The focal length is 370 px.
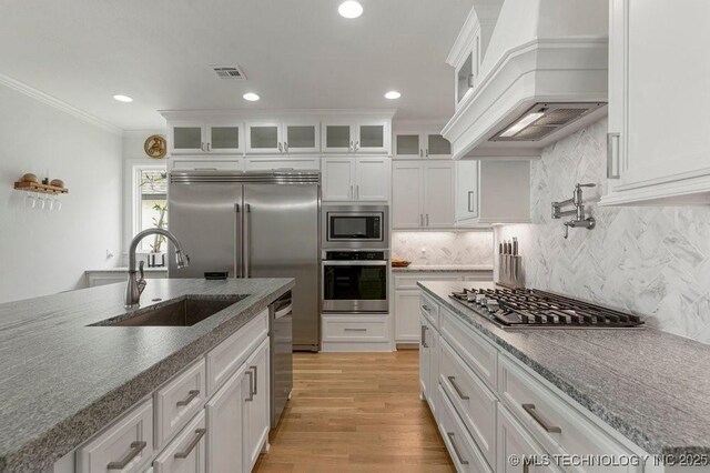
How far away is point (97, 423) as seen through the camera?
68 centimetres

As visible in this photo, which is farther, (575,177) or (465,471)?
(575,177)

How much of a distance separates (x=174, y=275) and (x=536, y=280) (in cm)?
369

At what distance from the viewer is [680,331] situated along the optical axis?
4.26ft

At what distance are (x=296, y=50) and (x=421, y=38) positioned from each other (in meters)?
0.96

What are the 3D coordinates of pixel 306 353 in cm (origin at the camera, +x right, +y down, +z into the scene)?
(-54, 131, 409)

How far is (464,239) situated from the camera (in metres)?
4.75

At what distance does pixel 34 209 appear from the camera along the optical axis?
12.0ft

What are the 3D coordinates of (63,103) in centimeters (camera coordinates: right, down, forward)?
(-314, -143, 395)

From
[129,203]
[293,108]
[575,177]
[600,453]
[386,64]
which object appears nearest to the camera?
[600,453]

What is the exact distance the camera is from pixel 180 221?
163 inches

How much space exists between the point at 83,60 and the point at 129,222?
8.17 feet

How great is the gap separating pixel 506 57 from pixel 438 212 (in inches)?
124

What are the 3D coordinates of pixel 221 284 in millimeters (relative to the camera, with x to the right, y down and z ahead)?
(-909, 328, 2490)

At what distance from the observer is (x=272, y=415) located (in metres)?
2.32

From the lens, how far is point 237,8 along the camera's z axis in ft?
7.64

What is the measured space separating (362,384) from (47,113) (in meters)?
4.20

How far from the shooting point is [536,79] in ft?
4.47

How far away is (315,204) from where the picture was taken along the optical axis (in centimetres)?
412

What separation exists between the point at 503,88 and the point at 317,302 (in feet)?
10.2

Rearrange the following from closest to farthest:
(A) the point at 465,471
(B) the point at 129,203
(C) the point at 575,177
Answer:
(A) the point at 465,471 < (C) the point at 575,177 < (B) the point at 129,203

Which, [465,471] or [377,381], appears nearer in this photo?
[465,471]
